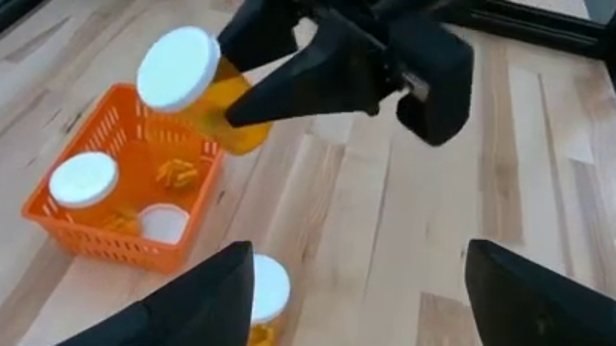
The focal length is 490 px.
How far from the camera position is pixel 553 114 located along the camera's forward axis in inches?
22.51

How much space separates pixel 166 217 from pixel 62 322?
104 mm

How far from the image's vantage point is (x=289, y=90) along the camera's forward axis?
9.72 inches

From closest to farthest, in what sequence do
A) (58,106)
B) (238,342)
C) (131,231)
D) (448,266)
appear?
(238,342), (131,231), (448,266), (58,106)

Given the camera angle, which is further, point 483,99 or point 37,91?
point 483,99

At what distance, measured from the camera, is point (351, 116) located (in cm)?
52.4

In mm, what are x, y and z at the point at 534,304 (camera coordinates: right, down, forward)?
(36, 21, 76)

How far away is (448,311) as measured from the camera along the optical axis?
0.378 metres

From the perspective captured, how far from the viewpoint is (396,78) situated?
0.244m

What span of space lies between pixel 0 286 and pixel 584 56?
727 millimetres

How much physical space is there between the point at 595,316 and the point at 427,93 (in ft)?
0.533

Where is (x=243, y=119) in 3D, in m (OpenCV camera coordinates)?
(-0.032, -0.027, 0.251)

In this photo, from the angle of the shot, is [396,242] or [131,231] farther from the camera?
[396,242]

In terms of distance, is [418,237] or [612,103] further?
[612,103]

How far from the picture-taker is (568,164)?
51.4cm

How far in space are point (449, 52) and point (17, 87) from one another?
45.0cm

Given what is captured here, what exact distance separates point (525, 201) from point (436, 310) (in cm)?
16.5

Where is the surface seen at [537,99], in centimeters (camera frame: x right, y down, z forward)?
(28.0, -9.0, 59.0)

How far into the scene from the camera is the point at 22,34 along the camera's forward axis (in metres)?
0.551

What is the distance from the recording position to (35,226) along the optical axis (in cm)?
38.7

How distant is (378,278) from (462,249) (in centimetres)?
8.4

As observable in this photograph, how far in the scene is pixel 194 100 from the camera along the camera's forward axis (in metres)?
0.231

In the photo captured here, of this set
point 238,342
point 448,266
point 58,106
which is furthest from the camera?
point 58,106
